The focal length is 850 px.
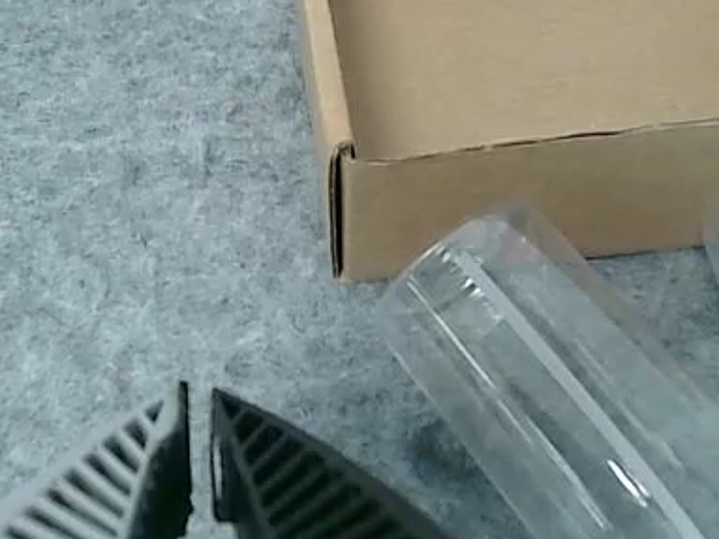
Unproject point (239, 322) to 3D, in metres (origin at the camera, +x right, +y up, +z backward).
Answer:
(-0.029, -0.013, -0.201)

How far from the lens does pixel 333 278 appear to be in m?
0.206

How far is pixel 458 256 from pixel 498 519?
5.6 centimetres

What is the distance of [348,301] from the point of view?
8.00 inches

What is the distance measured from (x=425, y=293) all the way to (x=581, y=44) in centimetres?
10.5

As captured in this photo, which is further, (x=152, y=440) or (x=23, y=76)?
(x=23, y=76)

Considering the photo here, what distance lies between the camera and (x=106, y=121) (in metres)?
0.235

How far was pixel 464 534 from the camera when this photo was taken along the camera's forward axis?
177 millimetres

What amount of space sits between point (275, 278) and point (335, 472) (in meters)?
0.103

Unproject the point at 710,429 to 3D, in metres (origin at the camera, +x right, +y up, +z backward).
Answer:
(0.068, -0.031, -0.173)

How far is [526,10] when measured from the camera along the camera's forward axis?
254 millimetres

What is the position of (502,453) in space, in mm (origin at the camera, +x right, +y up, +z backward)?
(28, -37, -172)

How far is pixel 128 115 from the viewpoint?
0.236 meters

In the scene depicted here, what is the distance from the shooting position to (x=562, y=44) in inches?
9.75

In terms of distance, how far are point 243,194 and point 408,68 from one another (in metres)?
0.063

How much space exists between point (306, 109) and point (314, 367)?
3.11 inches

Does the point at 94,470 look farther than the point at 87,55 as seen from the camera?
No

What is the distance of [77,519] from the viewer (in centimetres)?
9.6

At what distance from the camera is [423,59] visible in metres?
0.246

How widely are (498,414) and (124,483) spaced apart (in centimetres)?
9.0
